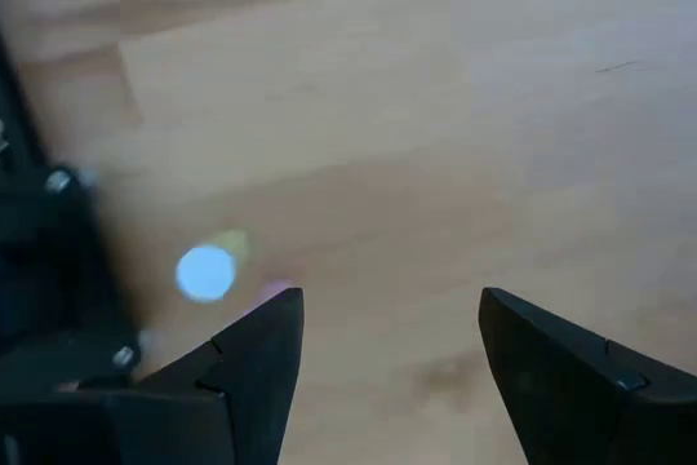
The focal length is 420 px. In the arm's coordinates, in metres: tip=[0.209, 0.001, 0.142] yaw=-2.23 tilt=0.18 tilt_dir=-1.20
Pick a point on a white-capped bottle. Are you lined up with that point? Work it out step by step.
White-capped bottle: at (204, 273)
Going straight down, the gripper lands at: (344, 219)
Offset right in the image ≈ -0.073 m
Offset up in the image ≈ -0.016 m
Image right, in the arm's axes = (cos(yaw), sin(yaw)) = (cos(-2.23), sin(-2.23)) = (-0.612, -0.790)
Image up, in the arm's axes = (-sin(yaw), cos(yaw)) = (0.790, -0.612)
Move = offset right × image right + offset up × image up = -0.073 × (-0.612, -0.790) + (-0.016) × (0.790, -0.612) = (0.032, 0.067) m
Target = tip + move = (0.209, 0.001) + (0.032, 0.067) = (0.241, 0.068) m
Distance to move = √(0.032² + 0.067²) = 0.074 m
Lined up (within 0.02 m)? 0.074 ≥ 0.02, so no
